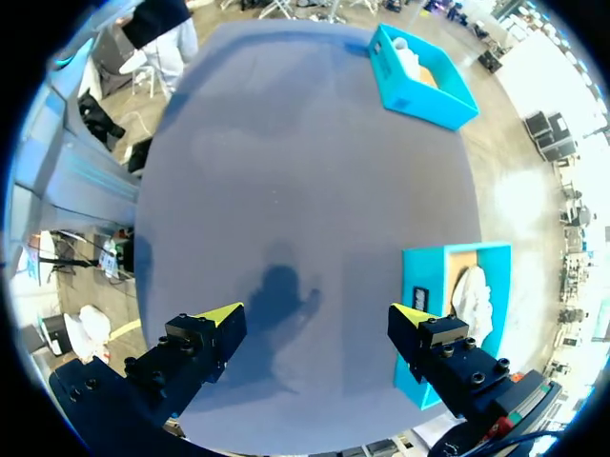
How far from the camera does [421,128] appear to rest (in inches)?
19.27

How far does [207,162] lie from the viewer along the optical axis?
15.03 inches

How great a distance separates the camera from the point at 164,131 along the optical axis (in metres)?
0.366

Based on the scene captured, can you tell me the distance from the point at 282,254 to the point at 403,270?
273 mm

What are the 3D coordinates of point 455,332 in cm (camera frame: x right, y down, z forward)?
(6.2, 4.5, 6.7)

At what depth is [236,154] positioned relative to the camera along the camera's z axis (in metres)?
0.395

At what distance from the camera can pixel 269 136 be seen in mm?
410

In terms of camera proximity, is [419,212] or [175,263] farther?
[419,212]

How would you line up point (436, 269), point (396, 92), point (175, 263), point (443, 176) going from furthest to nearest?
point (443, 176), point (396, 92), point (175, 263), point (436, 269)

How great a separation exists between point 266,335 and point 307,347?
0.295ft

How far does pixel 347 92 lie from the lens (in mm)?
460

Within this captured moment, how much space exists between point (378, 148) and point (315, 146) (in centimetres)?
16.1

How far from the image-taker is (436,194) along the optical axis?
46.9 cm

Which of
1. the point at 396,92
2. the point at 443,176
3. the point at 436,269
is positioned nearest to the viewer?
the point at 436,269

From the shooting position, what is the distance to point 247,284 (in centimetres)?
37.4

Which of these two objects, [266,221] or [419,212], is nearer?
[266,221]

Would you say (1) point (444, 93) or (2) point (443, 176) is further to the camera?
(2) point (443, 176)

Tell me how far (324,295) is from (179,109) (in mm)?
622

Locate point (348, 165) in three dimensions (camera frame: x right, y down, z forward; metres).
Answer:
(0.068, -0.156, 0.433)

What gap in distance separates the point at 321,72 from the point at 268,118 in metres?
0.245

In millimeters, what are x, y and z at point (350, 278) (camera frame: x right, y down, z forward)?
(66, 93, 408)

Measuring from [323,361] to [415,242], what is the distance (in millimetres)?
348

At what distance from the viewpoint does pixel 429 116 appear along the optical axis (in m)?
0.474
